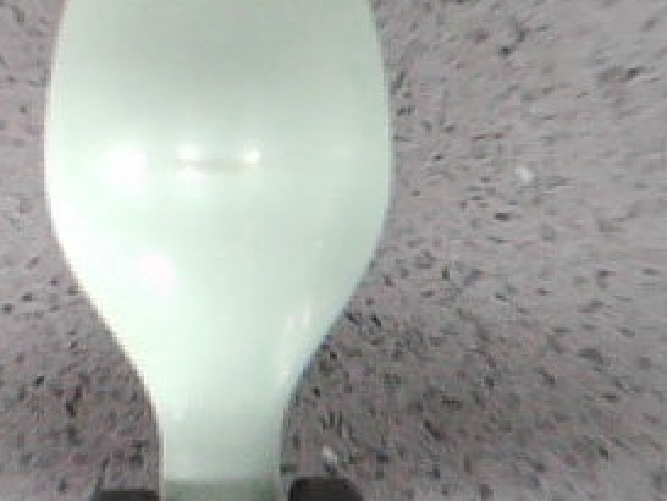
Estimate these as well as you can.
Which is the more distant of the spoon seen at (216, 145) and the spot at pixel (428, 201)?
The spot at pixel (428, 201)
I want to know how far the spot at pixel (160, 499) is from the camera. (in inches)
~5 in
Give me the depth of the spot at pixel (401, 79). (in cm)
~22 cm
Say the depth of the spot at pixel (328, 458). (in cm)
~22 cm
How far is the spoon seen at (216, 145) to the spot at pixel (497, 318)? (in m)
~0.12 m
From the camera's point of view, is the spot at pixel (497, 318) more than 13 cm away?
Yes
